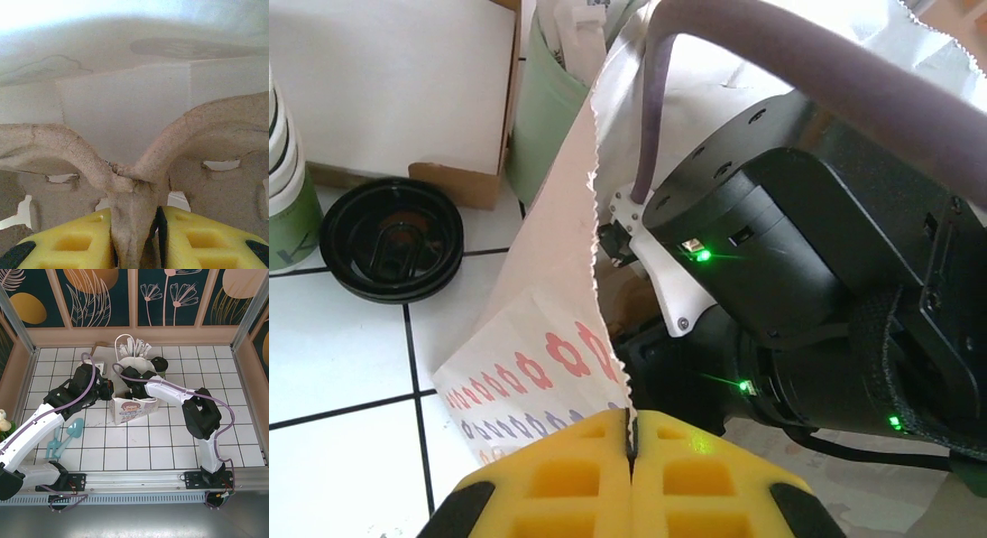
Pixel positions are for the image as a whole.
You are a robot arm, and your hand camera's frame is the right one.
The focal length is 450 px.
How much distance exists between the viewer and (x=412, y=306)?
324mm

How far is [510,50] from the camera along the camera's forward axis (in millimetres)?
400

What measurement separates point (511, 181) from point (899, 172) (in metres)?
0.32

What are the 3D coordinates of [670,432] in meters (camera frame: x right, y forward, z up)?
(0.008, 0.081, -0.029)

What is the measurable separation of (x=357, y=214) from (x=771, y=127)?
294 mm

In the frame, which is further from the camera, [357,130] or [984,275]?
[357,130]

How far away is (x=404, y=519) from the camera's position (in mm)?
279

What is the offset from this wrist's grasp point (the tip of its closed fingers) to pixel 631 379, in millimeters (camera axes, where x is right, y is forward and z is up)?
(1, 117, -18)

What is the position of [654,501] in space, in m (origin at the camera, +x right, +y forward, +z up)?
(0.004, 0.060, -0.031)

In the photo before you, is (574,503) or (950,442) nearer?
(574,503)

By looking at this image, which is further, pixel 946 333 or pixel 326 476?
pixel 326 476

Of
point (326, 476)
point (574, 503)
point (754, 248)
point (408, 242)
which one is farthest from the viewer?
point (408, 242)

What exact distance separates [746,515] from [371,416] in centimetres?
30.5

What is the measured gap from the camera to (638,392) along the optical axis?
0.690 feet

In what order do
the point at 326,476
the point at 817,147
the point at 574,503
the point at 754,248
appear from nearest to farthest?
the point at 574,503, the point at 817,147, the point at 754,248, the point at 326,476

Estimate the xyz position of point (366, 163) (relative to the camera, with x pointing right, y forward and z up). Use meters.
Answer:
(-0.188, 0.320, 0.078)

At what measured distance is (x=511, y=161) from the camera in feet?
1.20

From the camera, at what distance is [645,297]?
0.29 m

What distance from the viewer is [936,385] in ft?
0.38

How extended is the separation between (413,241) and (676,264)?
20.6 centimetres

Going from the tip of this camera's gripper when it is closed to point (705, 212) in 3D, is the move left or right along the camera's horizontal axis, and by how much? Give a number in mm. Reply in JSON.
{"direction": "right", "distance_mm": 20}

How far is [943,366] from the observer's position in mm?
110

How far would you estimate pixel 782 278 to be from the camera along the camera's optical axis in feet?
0.41

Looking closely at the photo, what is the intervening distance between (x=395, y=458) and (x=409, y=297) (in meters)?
0.11

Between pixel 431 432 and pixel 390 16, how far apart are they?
1.096 feet

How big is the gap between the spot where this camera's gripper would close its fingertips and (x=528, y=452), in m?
0.03

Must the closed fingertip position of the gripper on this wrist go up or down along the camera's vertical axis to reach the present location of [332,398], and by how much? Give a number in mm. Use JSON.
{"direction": "down", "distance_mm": 49}
